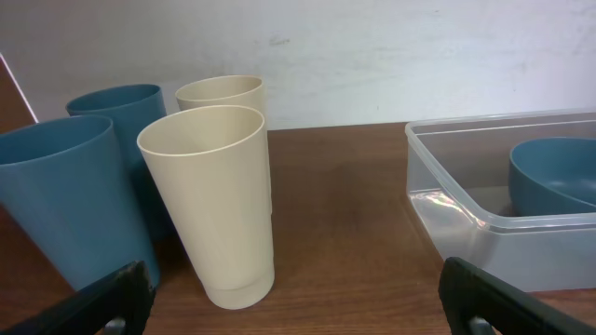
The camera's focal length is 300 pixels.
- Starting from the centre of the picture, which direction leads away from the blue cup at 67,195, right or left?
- Right
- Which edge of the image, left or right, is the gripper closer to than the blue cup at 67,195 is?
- Right
